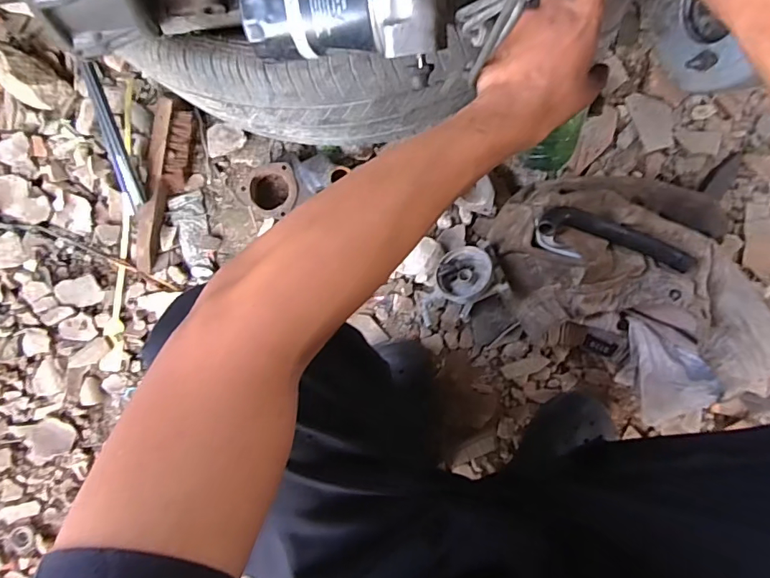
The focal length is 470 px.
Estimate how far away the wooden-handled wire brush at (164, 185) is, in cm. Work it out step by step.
Edges: (179, 100), (149, 274)
Actual size across the view: about 24.1 cm
Size in the image = sqrt((179 - 149)^2 + (274 - 100)^2) = 177 px
Depth = focal length * actual size / size in the image = 470 * 24.1 / 177 = 64.0 cm
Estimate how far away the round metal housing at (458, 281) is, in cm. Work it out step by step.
Edges: (420, 316), (493, 257)
Actual size across the view: about 13.1 cm
Size in the image = sqrt((493 - 420)^2 + (316 - 257)^2) = 94 px
Depth = focal length * actual size / size in the image = 470 * 13.1 / 94 = 65.5 cm
